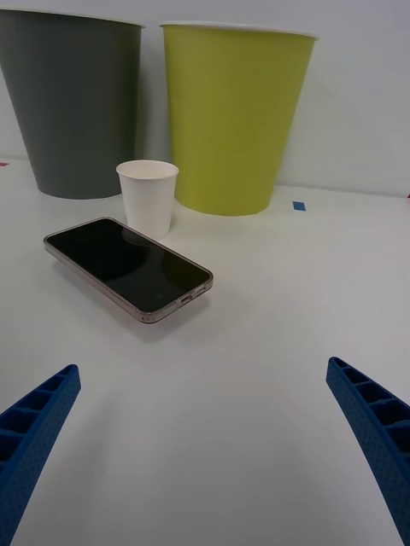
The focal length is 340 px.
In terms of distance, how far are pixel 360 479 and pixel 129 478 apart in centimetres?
13.3

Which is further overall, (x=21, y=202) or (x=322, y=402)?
(x=21, y=202)

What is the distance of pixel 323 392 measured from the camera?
9.57 inches

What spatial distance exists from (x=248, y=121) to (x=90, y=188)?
0.827 ft

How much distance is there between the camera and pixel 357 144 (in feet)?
1.933

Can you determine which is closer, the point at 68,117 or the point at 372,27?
the point at 68,117

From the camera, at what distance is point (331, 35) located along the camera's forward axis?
1.646 ft

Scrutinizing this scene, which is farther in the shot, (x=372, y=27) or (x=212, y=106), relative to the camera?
(x=372, y=27)

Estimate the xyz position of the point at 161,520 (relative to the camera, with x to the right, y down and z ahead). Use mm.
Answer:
(-22, 126, 168)

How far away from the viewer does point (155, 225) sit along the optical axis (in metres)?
0.406

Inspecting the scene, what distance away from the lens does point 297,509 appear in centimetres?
17.7

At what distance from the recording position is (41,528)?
0.532 ft

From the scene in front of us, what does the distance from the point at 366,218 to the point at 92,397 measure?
47.9 cm

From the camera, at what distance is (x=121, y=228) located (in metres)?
0.354

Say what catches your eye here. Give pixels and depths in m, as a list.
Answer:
- gray bin (73,102): 0.431 m
- light green bin (235,119): 0.415 m
- white paper cup (147,196): 0.374 m
- dark phone (128,267): 0.296 m

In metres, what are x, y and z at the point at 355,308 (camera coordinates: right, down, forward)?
(0.150, 0.034, 0.330)

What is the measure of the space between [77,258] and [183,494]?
0.680ft

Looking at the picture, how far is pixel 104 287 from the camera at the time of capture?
10.69 inches
